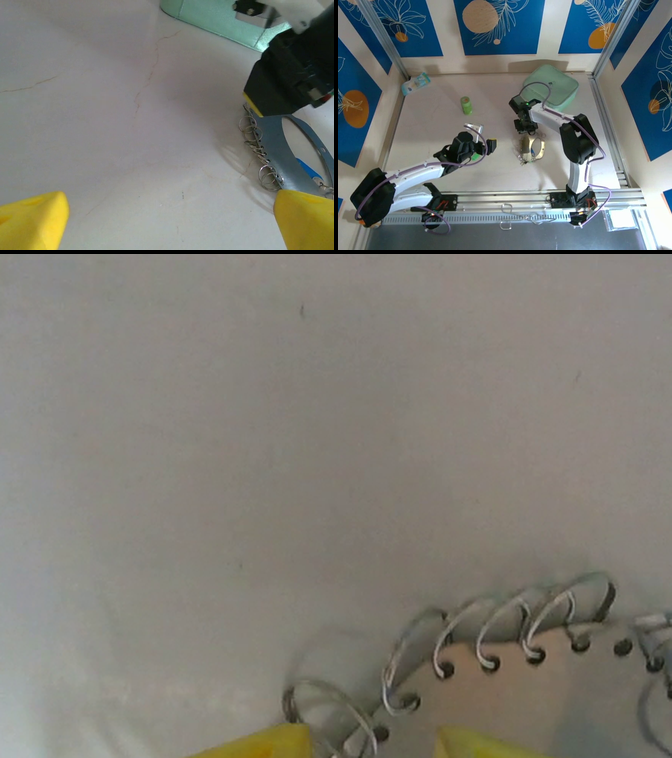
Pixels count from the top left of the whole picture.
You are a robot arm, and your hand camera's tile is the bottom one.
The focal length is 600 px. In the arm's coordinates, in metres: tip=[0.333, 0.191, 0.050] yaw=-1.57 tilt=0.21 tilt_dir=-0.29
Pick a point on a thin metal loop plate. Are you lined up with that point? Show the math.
Thin metal loop plate: at (553, 700)
Where the gripper would land: (365, 653)
Offset right in the picture ≈ 0.043 m
Offset up in the picture ≈ -0.012 m
Picture right, in the arm's axes = (cos(yaw), sin(yaw)) = (cos(-1.57), sin(-1.57)) = (0.001, -1.000)
Picture up, in the arm's axes = (-sin(yaw), cos(yaw)) = (1.000, 0.001)
Move = offset right × picture right + offset up × picture up = 0.043 × (0.001, -1.000) + (-0.012) × (1.000, 0.001) = (-0.012, -0.043) m
New position = tip + move = (0.333, 0.191) + (-0.012, -0.043) = (0.321, 0.148) m
Distance to move = √((-0.012)² + (-0.043)²) = 0.045 m
Lined up (within 0.02 m)? 0.045 ≥ 0.02, so no
